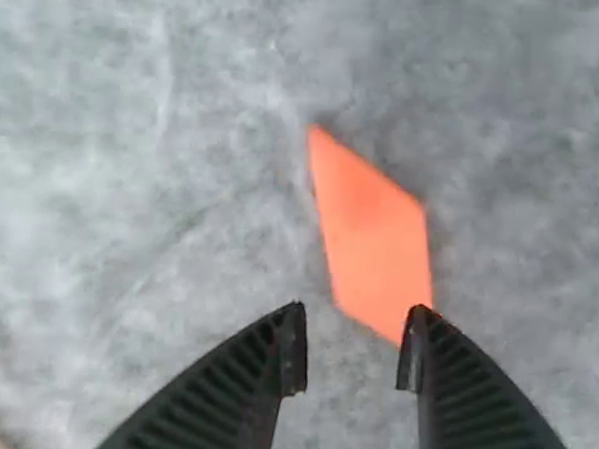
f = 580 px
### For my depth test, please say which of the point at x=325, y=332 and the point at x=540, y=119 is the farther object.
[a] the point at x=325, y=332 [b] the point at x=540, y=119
a

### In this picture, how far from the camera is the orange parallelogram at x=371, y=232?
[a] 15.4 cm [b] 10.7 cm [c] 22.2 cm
a

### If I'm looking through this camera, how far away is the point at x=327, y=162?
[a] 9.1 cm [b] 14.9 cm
b

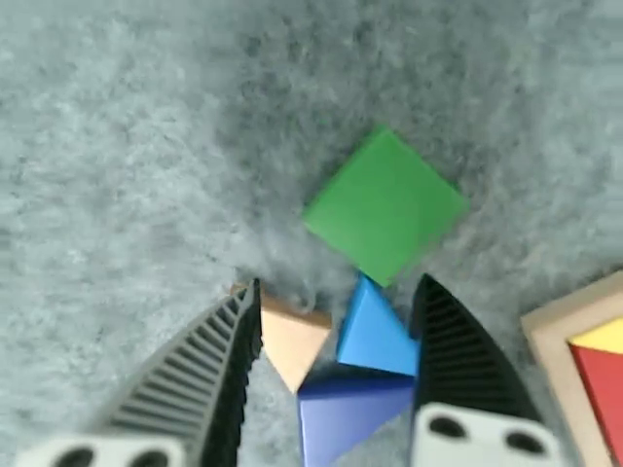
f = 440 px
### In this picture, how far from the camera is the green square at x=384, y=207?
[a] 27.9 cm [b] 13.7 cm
b

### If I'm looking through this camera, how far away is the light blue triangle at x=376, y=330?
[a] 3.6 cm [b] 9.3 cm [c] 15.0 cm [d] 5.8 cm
c

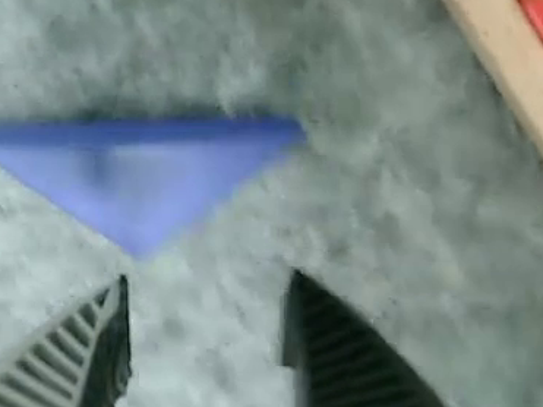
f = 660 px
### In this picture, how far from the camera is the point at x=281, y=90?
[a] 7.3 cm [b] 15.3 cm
b

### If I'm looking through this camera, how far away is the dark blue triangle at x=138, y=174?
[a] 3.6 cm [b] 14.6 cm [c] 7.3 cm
b

